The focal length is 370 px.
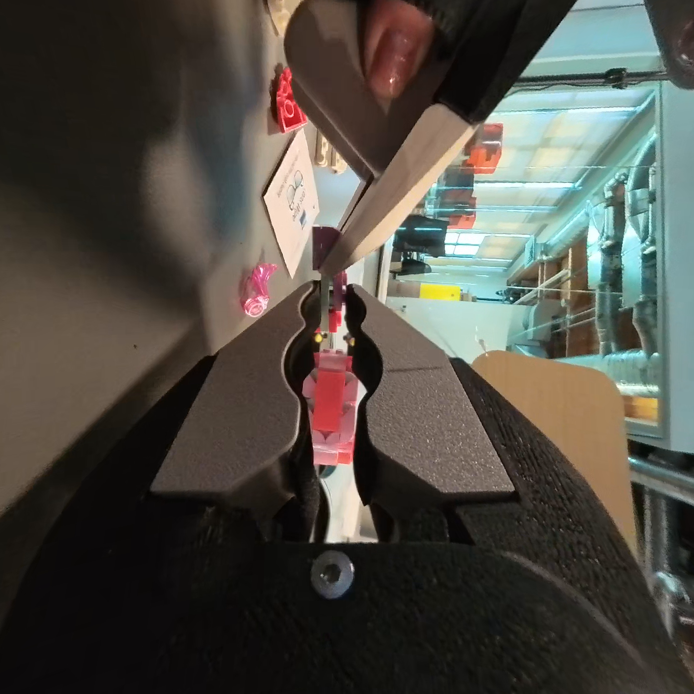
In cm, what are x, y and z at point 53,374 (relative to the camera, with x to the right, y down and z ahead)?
(-5.7, 0.5, 7.0)

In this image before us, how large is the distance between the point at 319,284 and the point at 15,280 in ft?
0.29

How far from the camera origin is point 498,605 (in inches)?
1.99

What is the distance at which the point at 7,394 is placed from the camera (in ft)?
0.20

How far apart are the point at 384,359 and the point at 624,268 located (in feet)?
14.79

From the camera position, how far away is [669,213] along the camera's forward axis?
2668 millimetres

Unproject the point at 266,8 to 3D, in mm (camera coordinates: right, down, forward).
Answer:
(-31, -130, 130)

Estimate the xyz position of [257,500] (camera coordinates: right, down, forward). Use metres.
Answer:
(-0.017, 0.028, 0.070)

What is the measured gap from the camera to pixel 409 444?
2.95 inches

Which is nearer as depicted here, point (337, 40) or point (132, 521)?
point (132, 521)

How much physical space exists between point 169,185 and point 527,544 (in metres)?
0.11

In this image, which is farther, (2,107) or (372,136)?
(372,136)

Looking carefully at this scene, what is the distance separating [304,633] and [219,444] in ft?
0.12

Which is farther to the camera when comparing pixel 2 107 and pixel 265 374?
pixel 265 374

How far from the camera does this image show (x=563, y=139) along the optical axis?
14.219ft

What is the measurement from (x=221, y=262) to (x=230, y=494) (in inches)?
3.24

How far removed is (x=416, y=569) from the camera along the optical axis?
53 millimetres

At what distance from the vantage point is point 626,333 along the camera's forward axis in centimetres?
403.9

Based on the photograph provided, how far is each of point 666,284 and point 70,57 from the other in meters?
3.48

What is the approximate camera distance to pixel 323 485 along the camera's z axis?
308 mm

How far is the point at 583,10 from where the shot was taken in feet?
8.92
